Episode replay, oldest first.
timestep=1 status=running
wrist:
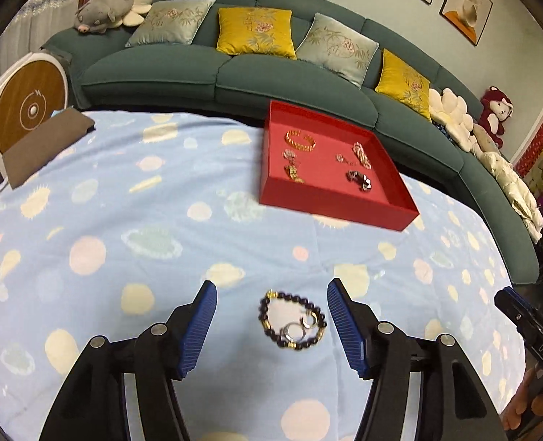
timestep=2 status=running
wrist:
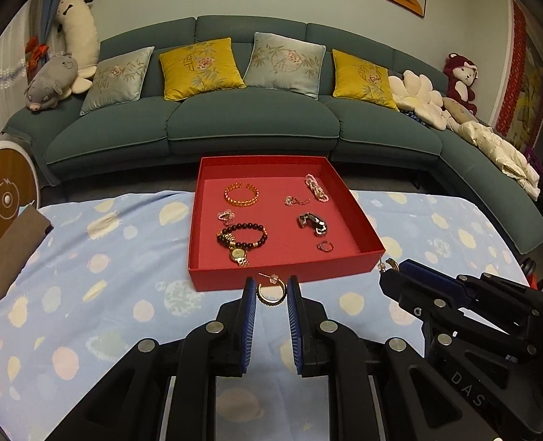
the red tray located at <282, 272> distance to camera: 24.1 centimetres.
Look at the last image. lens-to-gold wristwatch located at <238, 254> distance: 28.5 centimetres.
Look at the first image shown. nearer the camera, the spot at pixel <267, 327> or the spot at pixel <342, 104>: The spot at pixel <267, 327>.
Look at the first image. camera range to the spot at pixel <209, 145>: 32.8 centimetres.
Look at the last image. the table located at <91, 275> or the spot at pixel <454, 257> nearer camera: The table located at <91, 275>.
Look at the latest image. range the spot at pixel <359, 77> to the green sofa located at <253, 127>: 78.1 centimetres.
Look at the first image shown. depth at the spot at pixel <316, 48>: 93.7 centimetres.
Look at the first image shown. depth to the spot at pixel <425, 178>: 119.8 centimetres.
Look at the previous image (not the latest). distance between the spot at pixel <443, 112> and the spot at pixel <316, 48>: 98.2 centimetres.
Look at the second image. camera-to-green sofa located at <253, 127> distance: 79.1 centimetres.
